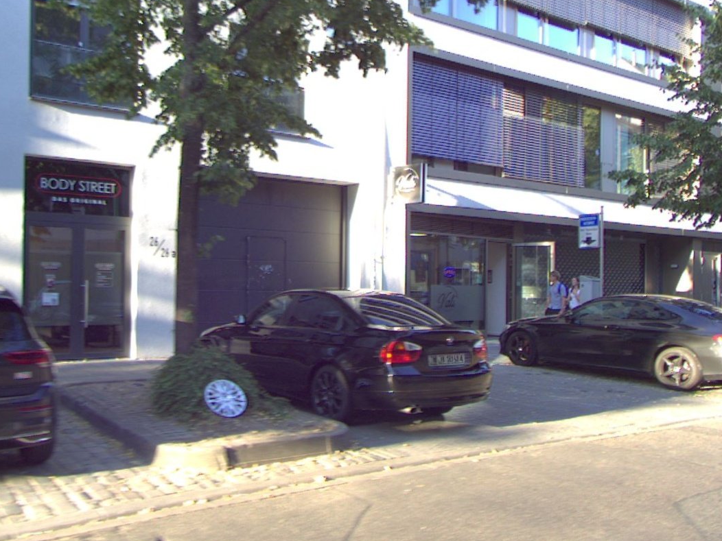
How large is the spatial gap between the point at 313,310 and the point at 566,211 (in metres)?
13.3

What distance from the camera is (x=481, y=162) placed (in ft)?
59.4

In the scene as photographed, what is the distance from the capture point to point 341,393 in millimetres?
7109

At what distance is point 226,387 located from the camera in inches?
262

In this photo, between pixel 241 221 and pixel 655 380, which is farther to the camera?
pixel 241 221

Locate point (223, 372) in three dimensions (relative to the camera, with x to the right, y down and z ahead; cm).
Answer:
(-143, 102, 685)

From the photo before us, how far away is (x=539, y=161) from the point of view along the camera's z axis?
19.3 metres

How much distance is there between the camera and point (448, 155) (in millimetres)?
17037

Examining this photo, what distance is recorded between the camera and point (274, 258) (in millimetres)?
14314

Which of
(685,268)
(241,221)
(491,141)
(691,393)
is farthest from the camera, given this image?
(685,268)

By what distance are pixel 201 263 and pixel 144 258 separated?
1.52 m

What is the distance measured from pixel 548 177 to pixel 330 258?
287 inches

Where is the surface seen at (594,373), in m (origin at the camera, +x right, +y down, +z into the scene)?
(3.91, 1.70, 12.31)

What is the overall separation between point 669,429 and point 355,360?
3434mm

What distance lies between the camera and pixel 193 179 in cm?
723

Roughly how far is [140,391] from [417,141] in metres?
10.5

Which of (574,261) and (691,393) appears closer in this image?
(691,393)

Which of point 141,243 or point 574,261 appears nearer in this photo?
point 141,243

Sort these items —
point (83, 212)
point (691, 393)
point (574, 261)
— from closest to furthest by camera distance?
point (691, 393) < point (83, 212) < point (574, 261)

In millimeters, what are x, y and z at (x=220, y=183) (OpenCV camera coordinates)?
(-1558, -927, 7332)

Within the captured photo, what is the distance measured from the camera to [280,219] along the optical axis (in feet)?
47.1

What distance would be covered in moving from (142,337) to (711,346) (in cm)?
914

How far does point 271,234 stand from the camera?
1423cm
